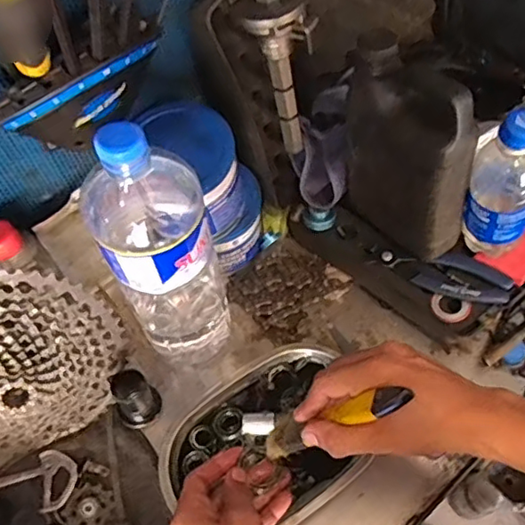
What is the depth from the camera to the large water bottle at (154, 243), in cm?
51.6
